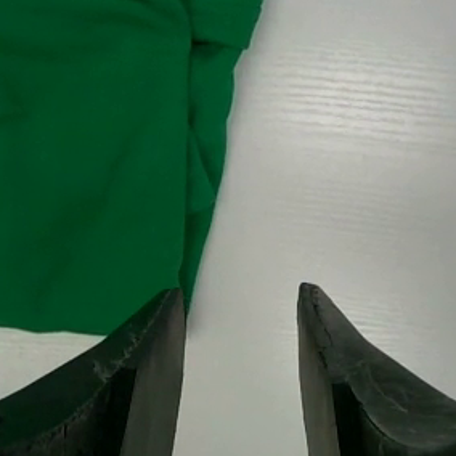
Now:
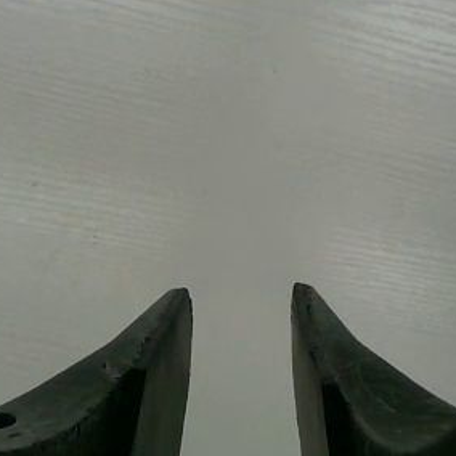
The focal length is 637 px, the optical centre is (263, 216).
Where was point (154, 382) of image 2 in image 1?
on the gripper
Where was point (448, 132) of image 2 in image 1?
[317, 219]
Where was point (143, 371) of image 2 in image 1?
on the gripper
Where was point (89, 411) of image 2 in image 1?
on the gripper
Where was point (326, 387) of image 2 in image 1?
on the gripper
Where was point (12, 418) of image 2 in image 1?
on the gripper
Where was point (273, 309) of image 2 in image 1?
[189, 390]
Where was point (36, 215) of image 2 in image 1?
out of view
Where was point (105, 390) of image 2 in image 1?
on the gripper
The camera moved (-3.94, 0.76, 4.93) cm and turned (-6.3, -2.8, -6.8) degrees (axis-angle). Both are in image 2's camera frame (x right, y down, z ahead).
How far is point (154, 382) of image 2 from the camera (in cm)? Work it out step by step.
Same point in image 1: it moves with the camera, so can't triangulate
Depth by eye ≈ 9.8 cm
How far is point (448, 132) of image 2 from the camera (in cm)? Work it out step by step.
Same point in image 1: (317, 219)
Lens distortion: small
Without the rotation = (317, 219) rotated by (6.3, 2.8, 6.8) degrees = (352, 157)
Disparity in x = 352 − 448 = -96 px
Pixels from centre = 352 − 263 = 89 px
Depth = (focal length × move right − pixels from centre × move ahead) ÷ disparity = (637 × (-3.94) − 89 × 4.93) ÷ (-96) = (-2509.78 − 438.77) ÷ (-96) = -2948.55 ÷ (-96) = 30.7 cm
